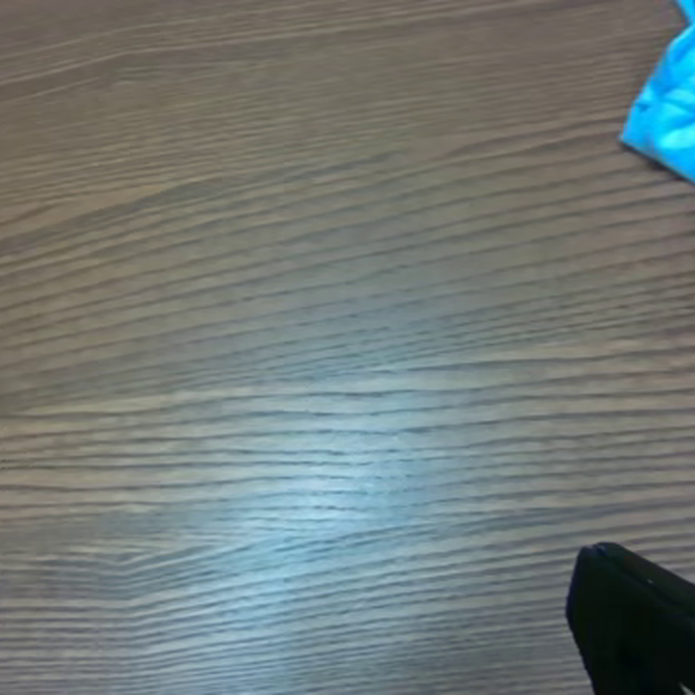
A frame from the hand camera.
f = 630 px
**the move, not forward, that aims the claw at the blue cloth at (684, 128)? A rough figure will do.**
right 0.19 meters and up 0.04 meters

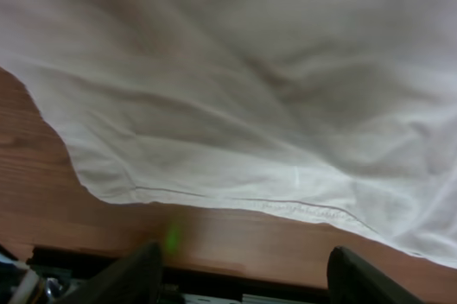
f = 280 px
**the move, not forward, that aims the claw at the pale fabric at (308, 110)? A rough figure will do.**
right 0.03 meters and up 0.03 meters

